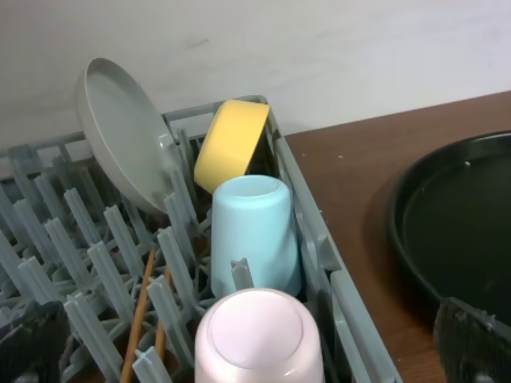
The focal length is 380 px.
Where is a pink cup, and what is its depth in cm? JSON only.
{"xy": [258, 347], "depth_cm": 16.9}
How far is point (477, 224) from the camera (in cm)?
35.4
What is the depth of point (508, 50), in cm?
58.6
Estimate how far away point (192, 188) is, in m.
0.45
